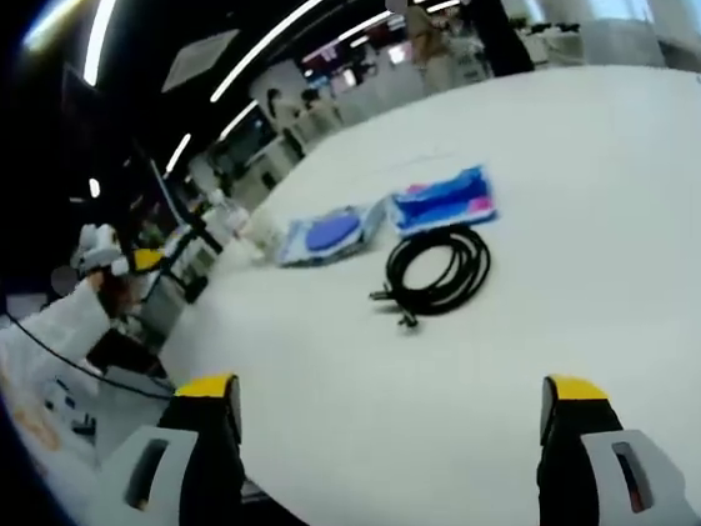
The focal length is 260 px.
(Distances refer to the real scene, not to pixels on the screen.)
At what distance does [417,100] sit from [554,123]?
80.7cm

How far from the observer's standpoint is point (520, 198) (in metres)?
0.261

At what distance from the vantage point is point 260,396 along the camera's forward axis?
0.279 metres

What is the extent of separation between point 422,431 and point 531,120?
21.19 inches

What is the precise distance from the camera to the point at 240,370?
335mm

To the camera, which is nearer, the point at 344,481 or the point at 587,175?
the point at 344,481

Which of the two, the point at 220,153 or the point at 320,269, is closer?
the point at 320,269

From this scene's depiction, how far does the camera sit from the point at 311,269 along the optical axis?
0.410 metres

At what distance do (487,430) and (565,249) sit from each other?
17.4cm

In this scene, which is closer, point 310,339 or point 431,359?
point 431,359

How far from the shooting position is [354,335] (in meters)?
0.268

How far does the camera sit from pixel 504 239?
238 mm

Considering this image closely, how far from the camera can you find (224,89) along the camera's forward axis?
3.805m

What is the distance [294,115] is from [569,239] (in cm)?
383.0

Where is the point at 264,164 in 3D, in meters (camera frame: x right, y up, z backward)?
(-1.683, 1.854, -4.624)

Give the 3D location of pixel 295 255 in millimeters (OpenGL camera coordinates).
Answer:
(-95, 13, -450)

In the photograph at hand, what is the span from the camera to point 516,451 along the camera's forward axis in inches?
4.41
